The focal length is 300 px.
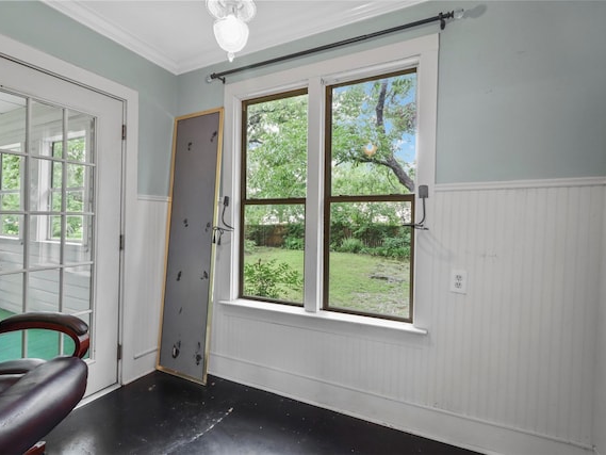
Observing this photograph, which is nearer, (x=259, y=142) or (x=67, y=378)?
(x=67, y=378)

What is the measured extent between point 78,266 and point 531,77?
9.59 feet

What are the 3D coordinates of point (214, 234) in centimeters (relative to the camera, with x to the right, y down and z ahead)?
(-69, 6, 236)

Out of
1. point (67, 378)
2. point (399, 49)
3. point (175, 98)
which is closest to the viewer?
point (67, 378)

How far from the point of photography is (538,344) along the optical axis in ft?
5.15

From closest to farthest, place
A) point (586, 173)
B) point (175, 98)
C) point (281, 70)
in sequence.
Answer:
point (586, 173) → point (281, 70) → point (175, 98)

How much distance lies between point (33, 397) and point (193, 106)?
2.26 m

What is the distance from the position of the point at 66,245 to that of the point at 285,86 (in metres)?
1.85

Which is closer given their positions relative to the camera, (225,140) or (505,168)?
(505,168)

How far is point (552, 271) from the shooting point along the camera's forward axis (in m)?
1.55

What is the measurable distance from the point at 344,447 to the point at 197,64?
292 cm

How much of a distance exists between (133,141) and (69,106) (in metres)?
0.44

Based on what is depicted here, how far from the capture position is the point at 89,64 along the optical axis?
6.64ft

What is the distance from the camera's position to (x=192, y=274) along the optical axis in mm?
2425

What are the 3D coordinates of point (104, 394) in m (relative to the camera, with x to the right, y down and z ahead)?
(-1.38, 1.16, 2.10)

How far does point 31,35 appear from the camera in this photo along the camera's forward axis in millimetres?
1724

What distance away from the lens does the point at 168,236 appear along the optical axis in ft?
8.47

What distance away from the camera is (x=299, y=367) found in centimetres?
214

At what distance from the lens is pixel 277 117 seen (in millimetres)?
2359

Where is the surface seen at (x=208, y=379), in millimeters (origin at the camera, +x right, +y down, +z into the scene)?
(-745, 1194, 2374)

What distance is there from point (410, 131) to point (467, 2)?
0.72m

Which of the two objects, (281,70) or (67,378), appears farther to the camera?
(281,70)

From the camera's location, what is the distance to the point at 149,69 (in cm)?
242
